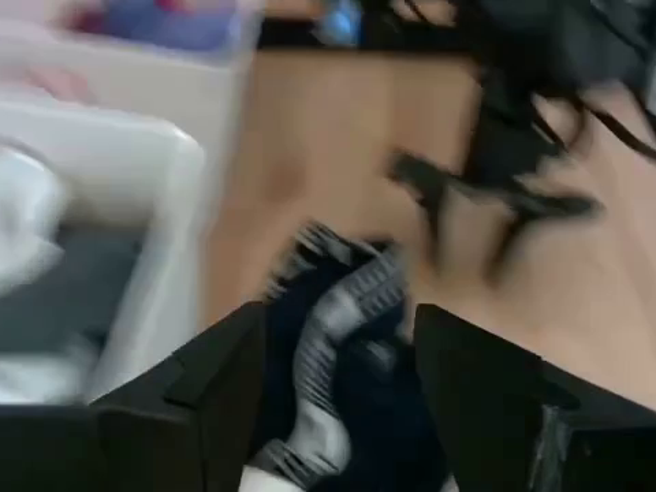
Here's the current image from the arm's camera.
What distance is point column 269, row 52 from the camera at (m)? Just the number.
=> 0.658
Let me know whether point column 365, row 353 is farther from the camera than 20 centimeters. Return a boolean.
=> True
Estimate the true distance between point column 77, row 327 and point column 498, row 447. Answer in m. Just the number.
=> 0.199
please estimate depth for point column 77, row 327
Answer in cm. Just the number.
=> 20.3
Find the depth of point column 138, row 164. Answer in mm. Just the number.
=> 252
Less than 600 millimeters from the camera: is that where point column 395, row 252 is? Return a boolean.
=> True
